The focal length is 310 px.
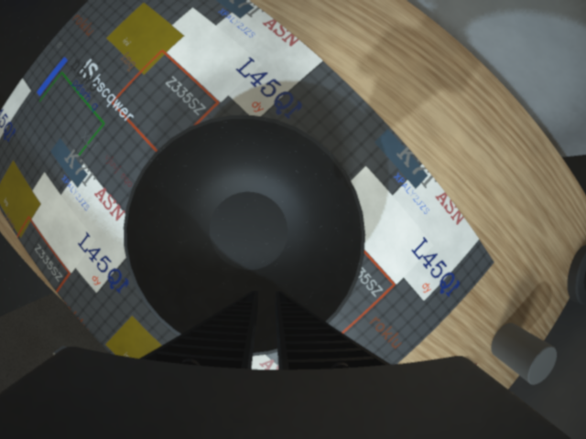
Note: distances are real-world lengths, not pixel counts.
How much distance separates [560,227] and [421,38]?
31.6 centimetres

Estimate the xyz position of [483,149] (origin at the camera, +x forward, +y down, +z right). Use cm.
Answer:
(31.2, -8.1, 22.5)

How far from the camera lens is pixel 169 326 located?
9.13 inches

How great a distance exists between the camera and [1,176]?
0.934 feet

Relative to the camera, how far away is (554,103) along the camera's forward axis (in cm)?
42.2

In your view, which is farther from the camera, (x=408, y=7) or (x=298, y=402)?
(x=408, y=7)

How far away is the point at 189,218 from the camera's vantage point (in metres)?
0.29

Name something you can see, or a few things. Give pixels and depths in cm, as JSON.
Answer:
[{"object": "cylinder", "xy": [524, 352], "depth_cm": 26.9}]

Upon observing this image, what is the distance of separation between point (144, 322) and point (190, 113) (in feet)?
0.77

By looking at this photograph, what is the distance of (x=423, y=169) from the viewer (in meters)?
0.31

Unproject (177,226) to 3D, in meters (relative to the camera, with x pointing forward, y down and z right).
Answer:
(0.283, 0.007, -0.110)

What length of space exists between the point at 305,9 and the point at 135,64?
0.20 m

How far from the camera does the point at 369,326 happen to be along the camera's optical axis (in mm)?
319

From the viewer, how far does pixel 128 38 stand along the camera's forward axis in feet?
0.93

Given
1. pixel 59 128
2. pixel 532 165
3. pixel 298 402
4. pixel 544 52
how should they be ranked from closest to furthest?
pixel 298 402, pixel 59 128, pixel 532 165, pixel 544 52

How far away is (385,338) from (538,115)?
22.12 inches

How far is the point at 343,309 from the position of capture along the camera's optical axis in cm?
31.6

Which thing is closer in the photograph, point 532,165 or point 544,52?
point 532,165
